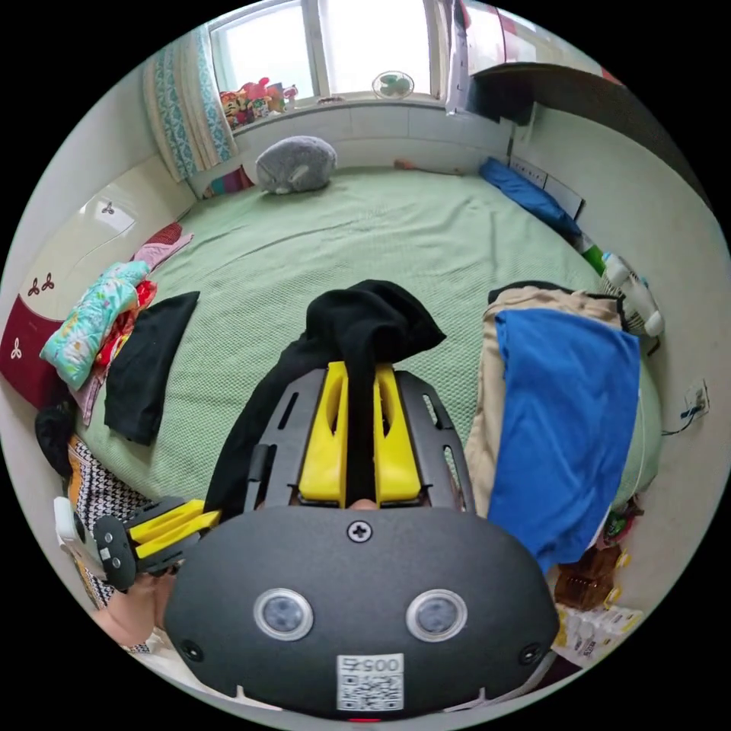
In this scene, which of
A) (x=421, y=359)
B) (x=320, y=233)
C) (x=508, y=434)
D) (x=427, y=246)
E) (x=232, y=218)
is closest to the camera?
(x=508, y=434)

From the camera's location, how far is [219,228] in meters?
0.691

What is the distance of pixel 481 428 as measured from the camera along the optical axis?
0.231 meters

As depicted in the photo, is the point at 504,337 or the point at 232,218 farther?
the point at 232,218

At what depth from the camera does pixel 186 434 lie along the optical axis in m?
0.307

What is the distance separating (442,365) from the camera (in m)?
0.320

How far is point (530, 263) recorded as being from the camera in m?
0.438

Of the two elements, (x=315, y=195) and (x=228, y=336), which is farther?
(x=315, y=195)

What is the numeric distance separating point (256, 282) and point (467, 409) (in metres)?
0.526

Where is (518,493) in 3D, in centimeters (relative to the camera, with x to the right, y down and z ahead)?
(12.3, 10.1, 12.9)

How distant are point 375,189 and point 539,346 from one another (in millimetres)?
932

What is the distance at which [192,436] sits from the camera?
30.5 centimetres

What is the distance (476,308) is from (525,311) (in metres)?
0.151

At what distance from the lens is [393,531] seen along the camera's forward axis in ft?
0.145

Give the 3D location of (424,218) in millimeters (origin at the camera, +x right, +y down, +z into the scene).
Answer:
(179, -468, 552)

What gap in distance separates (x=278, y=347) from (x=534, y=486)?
40.9 cm

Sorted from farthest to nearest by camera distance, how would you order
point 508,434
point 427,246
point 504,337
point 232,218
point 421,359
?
point 232,218 → point 427,246 → point 421,359 → point 504,337 → point 508,434

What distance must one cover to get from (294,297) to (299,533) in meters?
0.449

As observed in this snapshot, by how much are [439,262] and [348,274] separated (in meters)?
0.209

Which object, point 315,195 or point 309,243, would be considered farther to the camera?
point 315,195

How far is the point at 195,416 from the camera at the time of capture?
0.325 m

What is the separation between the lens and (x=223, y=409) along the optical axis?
332 mm

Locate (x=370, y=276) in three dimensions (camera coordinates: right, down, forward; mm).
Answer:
(7, -195, 423)
